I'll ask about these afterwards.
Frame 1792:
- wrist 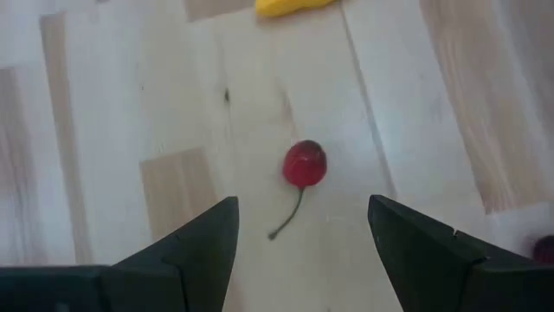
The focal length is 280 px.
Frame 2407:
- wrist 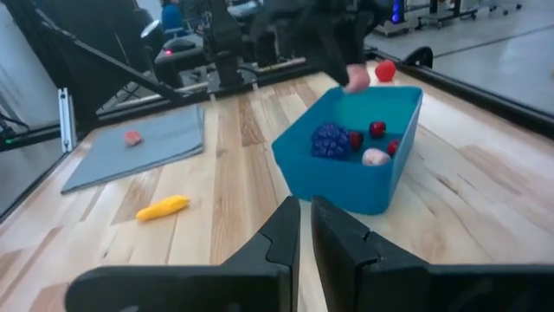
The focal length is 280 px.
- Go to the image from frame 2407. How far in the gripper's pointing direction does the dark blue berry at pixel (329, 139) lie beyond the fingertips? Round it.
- approximately 0.24 m
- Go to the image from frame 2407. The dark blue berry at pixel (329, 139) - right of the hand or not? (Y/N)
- Y
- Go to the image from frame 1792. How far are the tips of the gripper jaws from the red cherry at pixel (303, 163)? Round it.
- approximately 0.03 m
